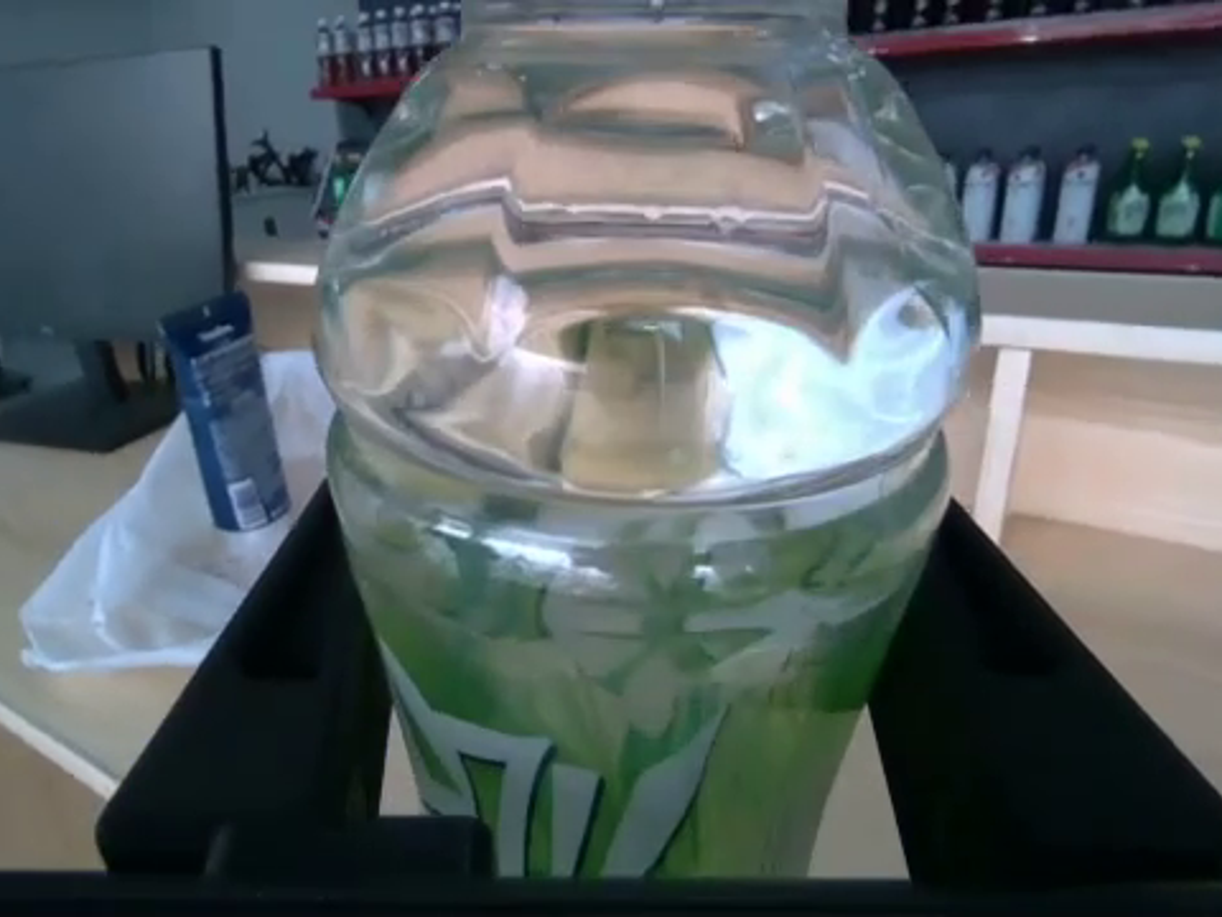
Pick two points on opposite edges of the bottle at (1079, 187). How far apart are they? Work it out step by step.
Physical span ≈ 18.2 cm
Opposite edges: (1070, 242), (1086, 147)
Span in the image = √((1086 − 1070)² + (242 − 147)²) = 96 px
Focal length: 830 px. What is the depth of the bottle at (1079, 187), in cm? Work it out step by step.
Distance = focal length × physical span ÷ span in the image = 830 × 18.2 ÷ 96 = 157.4 cm
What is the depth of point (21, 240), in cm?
90.6
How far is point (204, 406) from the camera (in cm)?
57.3
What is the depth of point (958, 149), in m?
1.811
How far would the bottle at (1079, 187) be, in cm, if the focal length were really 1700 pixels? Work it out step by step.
Distance = focal length × physical span ÷ span in the image = 1700 × 18.2 ÷ 96 = 322.3 cm
